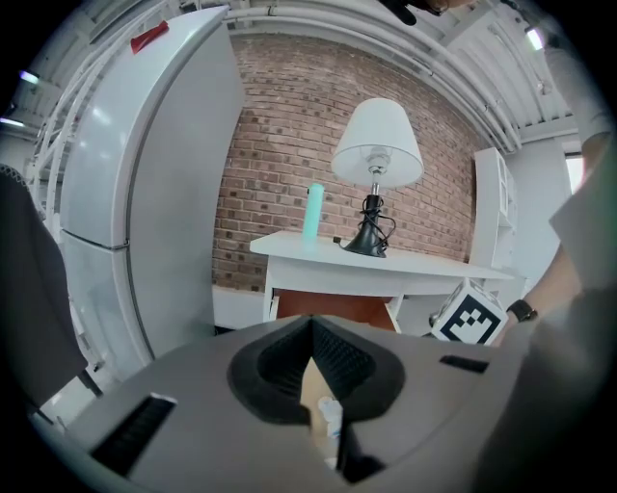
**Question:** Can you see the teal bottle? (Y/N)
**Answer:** Y

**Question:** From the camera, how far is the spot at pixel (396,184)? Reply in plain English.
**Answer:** 12.5 inches from the camera.

